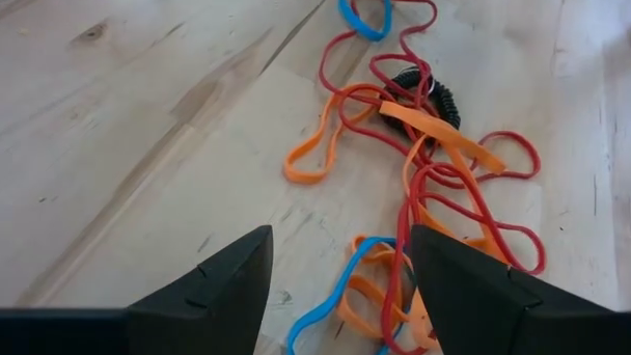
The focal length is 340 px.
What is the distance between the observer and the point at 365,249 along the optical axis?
0.479 feet

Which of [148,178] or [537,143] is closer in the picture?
[148,178]

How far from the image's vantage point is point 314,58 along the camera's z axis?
8.11 inches

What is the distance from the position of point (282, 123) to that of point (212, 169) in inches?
1.78

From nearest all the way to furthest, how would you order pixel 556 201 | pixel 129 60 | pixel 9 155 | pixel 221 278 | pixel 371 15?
pixel 221 278 < pixel 9 155 < pixel 129 60 < pixel 556 201 < pixel 371 15

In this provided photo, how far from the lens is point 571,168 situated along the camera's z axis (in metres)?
0.213

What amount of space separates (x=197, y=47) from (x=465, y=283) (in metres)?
0.180

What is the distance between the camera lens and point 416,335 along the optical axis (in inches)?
5.26

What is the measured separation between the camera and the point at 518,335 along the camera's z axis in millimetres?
60

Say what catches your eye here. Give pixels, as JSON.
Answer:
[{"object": "black coiled ring", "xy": [444, 100]}, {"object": "orange band", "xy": [355, 284]}]

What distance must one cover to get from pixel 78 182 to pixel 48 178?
0.037 ft

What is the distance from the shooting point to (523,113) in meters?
0.229

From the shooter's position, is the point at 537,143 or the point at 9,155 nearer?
the point at 9,155

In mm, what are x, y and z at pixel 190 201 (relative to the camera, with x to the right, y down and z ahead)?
(-54, 11, 145)

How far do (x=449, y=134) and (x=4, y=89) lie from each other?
0.212 m

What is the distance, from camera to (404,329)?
0.462 ft

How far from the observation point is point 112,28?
0.181 m

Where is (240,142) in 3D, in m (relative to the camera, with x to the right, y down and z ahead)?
(-0.037, -0.017, 0.165)
